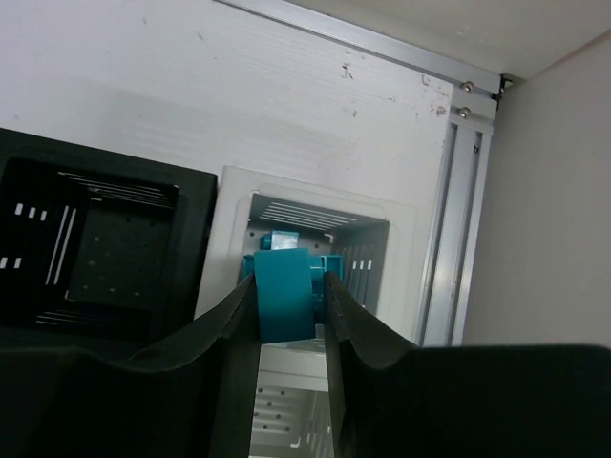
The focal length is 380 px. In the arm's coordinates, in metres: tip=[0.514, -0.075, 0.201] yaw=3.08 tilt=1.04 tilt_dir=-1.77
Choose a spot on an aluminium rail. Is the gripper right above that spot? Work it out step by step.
Aluminium rail: at (449, 218)
Spot straight below the gripper: (294, 280)
Offset right in the image: about 0.194 m
Offset up in the image: about 0.065 m
Image right, in the arm's axes = (cos(yaw), sin(yaw)) = (cos(3.08), sin(3.08)) = (-0.998, 0.062)
Image up, in the arm's axes = (-sin(yaw), cos(yaw)) = (-0.062, -0.998)
Move = offset right * image right + offset up * image up = 0.194 * (-0.998, 0.062) + 0.065 * (-0.062, -0.998) = (-0.198, -0.053) m
Goal = tip + move = (0.514, -0.075) + (-0.198, -0.053) = (0.316, -0.128) m
Distance to move = sqrt((-0.198)^2 + (-0.053)^2) = 0.205 m
Lined up (within 0.02 m)? 0.205 >= 0.02, so no
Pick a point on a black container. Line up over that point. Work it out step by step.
Black container: at (95, 171)
Spot straight below the gripper: (294, 280)
Offset right in the image: about -0.086 m
Offset up in the image: about 0.052 m
Image right, in the arm's axes = (cos(yaw), sin(yaw)) = (cos(3.08), sin(3.08)) = (-0.998, 0.062)
Image up, in the arm's axes = (-sin(yaw), cos(yaw)) = (-0.062, -0.998)
Move = offset right * image right + offset up * image up = -0.086 * (-0.998, 0.062) + 0.052 * (-0.062, -0.998) = (0.083, -0.057) m
Goal = tip + move = (0.514, -0.075) + (0.083, -0.057) = (0.597, -0.132) m
Distance to move = sqrt(0.083^2 + (-0.057)^2) = 0.101 m
Lined up to begin with (within 0.02 m)? 0.101 >= 0.02, so no
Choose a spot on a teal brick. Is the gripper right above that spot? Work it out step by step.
Teal brick: at (284, 298)
Spot straight below the gripper: (294, 280)
Offset right in the image: about -0.007 m
Offset up in the image: about -0.006 m
Image right, in the arm's axes = (cos(yaw), sin(yaw)) = (cos(3.08), sin(3.08)) = (-0.998, 0.062)
Image up, in the arm's axes = (-sin(yaw), cos(yaw)) = (-0.062, -0.998)
Move = offset right * image right + offset up * image up = -0.007 * (-0.998, 0.062) + (-0.006) * (-0.062, -0.998) = (0.007, 0.006) m
Goal = tip + move = (0.514, -0.075) + (0.007, 0.006) = (0.521, -0.069) m
Distance to move = sqrt(0.007^2 + 0.006^2) = 0.009 m
Lined up (within 0.02 m)? 0.009 < 0.02, so yes
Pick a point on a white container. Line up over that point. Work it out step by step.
White container: at (316, 191)
Spot straight below the gripper: (294, 280)
Offset right in the image: about 0.019 m
Offset up in the image: about 0.046 m
Image right, in the arm's axes = (cos(yaw), sin(yaw)) = (cos(3.08), sin(3.08)) = (-0.998, 0.062)
Image up, in the arm's axes = (-sin(yaw), cos(yaw)) = (-0.062, -0.998)
Move = offset right * image right + offset up * image up = 0.019 * (-0.998, 0.062) + 0.046 * (-0.062, -0.998) = (-0.022, -0.045) m
Goal = tip + move = (0.514, -0.075) + (-0.022, -0.045) = (0.492, -0.120) m
Distance to move = sqrt((-0.022)^2 + (-0.045)^2) = 0.050 m
Lined up to begin with (within 0.02 m)? 0.050 >= 0.02, so no
